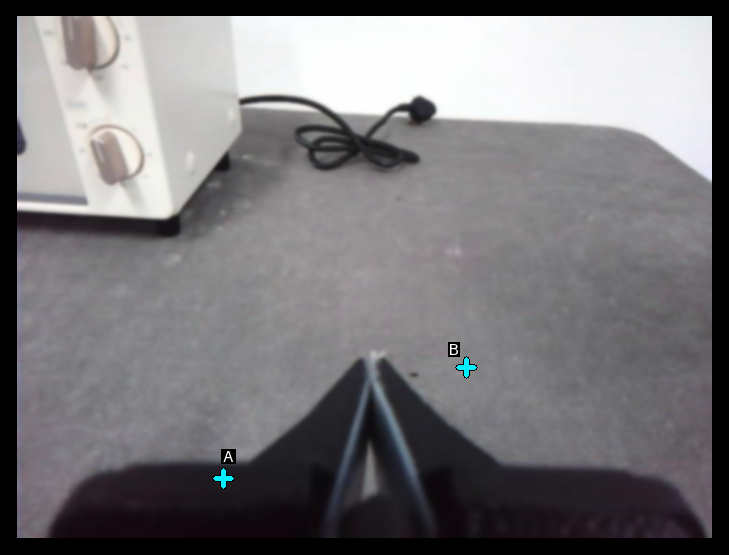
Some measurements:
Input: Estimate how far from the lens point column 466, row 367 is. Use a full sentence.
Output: From where the picture was taken, point column 466, row 367 is about 29.8cm away.
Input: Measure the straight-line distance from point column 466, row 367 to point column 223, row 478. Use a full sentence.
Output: The direct distance between point column 466, row 367 and point column 223, row 478 works out to 25.6cm.
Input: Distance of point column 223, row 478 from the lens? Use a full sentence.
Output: Point column 223, row 478 appears at a camera distance of 5.5cm.
